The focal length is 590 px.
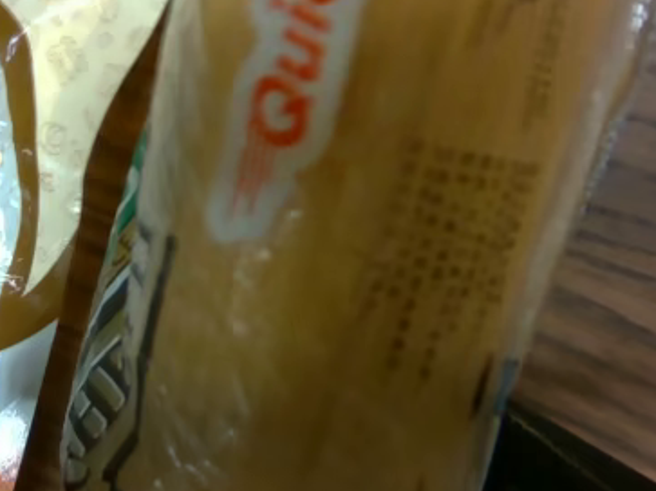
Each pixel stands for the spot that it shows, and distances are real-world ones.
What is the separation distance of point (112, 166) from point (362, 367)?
6.6 cm

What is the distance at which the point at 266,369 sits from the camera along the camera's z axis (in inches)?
2.86

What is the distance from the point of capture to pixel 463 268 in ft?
0.256

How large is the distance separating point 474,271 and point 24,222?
0.242ft

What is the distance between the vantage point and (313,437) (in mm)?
76

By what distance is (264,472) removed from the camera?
76 mm

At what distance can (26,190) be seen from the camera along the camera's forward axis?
0.094 m

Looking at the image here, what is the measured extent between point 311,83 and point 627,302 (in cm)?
7.9

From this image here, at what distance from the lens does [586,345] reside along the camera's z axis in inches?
4.70

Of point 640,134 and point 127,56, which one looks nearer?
point 127,56

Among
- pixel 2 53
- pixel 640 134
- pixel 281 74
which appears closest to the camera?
pixel 281 74

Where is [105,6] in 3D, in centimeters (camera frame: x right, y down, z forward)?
(-3.6, -3.9, 8.9)

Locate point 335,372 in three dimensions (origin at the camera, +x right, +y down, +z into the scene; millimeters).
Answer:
(1, 16, 75)

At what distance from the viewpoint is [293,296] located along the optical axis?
0.072 m

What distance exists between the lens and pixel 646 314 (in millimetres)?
118

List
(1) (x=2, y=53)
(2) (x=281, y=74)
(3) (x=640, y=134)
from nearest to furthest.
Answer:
(2) (x=281, y=74)
(1) (x=2, y=53)
(3) (x=640, y=134)

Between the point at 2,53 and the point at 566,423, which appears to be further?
the point at 566,423

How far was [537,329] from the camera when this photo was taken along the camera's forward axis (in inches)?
4.66

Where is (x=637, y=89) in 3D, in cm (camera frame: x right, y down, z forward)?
(5.3, -2.7, 11.0)

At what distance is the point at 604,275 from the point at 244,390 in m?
0.075

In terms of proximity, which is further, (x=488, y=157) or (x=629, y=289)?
(x=629, y=289)

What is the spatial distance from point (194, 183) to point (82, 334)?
6.5 centimetres
